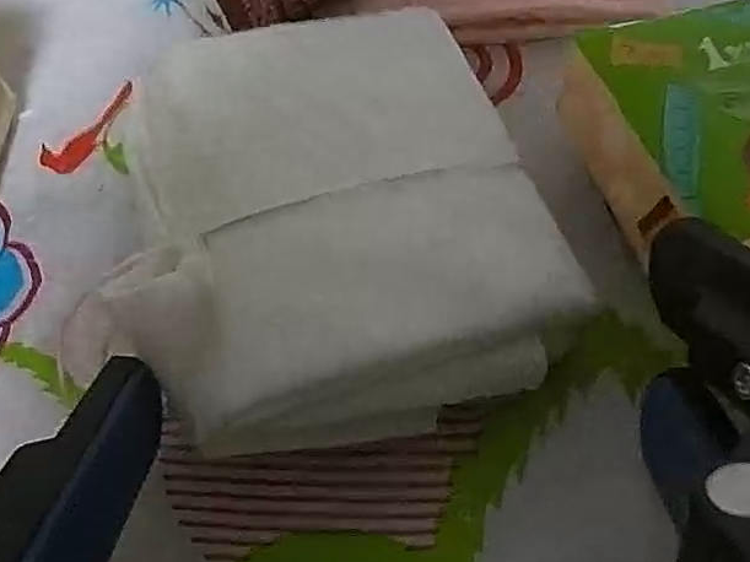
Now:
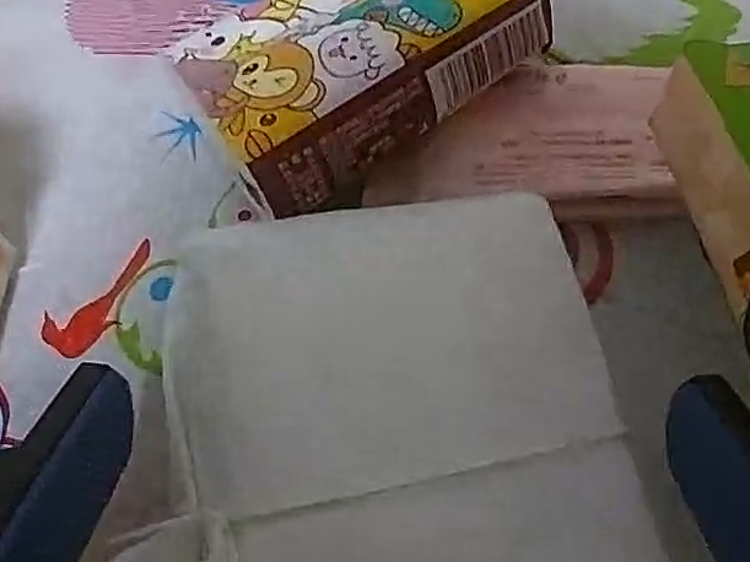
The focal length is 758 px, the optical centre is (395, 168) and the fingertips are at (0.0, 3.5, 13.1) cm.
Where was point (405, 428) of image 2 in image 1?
[340, 156]
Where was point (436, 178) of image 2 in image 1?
[367, 6]
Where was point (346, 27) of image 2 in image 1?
out of view
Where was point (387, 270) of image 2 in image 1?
[324, 55]
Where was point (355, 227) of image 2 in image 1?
[297, 31]
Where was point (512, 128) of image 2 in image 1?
out of view
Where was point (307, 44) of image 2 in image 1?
out of view
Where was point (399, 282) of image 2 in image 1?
[334, 62]
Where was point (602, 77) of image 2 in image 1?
out of view
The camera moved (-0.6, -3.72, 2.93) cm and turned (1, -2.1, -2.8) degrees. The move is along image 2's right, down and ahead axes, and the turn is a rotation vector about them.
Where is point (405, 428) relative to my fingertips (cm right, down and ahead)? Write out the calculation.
Same point in image 1: (340, 156)
Lens distortion: small
Corrected for the turn = (340, 156) rotated by (-1, 2.1, 2.8) degrees = (368, 167)
Parallax in y = 167 - 428 = -261 px
Pixels from centre = 167 - 168 = -1 px
Depth = (focal length × move down - pixels from centre × move ahead) / parallax = (758 × (-3.72) - (-1) × 2.93) / (-261) = (-2819.76 - (-2.93)) / (-261) = -2816.83 / (-261) = 10.8 cm
Right of the camera ≈ 0.1 cm
Down from the camera ≈ 3.9 cm
From the fingertips = (right, down, depth) - fingertips = (0.1, 3.9, 10.8) - (0.0, 3.5, 13.1) = (0.1, 0.4, -2.3) cm
Would closing now pinch that exact spot? yes
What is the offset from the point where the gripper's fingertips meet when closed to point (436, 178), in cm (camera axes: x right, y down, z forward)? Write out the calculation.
Same point in image 1: (367, 6)
Lens distortion: small
Corrected for the turn = (367, 6) rotated by (-1, 2.1, 2.8) degrees = (402, 19)
Parallax in y = 19 - 178 = -159 px
Pixels from centre = 19 - 168 = -149 px
Depth = (focal length × move down - pixels from centre × move ahead) / parallax = (758 × (-3.72) - (-149) × 2.93) / (-159) = (-2819.76 - (-436.57)) / (-159) = -2383.19 / (-159) = 15.0 cm
Right of the camera = (x - centre x) × depth / focal length = (436 - 395) × 15.0 / 758 = 0.8 cm
Down from the camera = (y - centre y) × depth / focal length = (178 - 168) × 15.0 / 758 = 0.2 cm
From the fingertips = (right, down, depth) - fingertips = (0.8, 0.2, 15.0) - (0.0, 3.5, 13.1) = (0.8, -3.3, 1.9) cm
Would closing now pinch that exact spot? no
